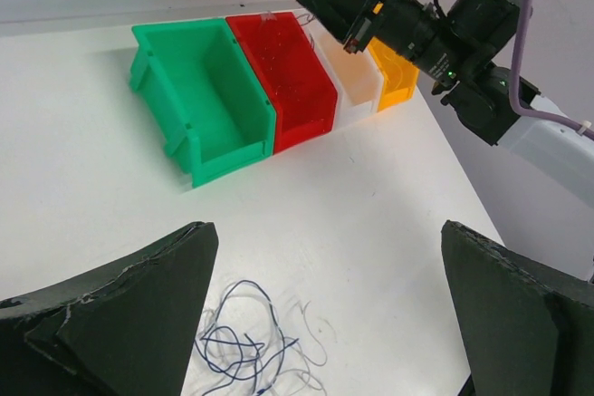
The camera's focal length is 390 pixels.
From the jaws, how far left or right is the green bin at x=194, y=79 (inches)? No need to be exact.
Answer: 7 in to the left.
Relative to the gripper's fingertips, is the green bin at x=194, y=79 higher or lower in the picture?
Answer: Higher.
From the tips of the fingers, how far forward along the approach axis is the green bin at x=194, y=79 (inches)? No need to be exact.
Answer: 14 in.
